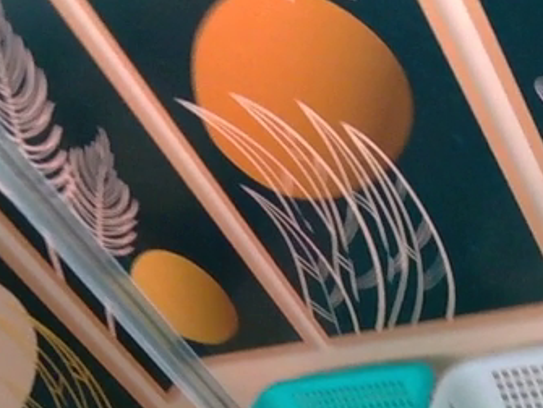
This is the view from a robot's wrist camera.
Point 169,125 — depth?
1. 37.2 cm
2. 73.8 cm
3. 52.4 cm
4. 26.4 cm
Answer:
2.
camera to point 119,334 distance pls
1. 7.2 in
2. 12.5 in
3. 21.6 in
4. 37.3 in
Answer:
4.
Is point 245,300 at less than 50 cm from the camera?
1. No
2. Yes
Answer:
1.
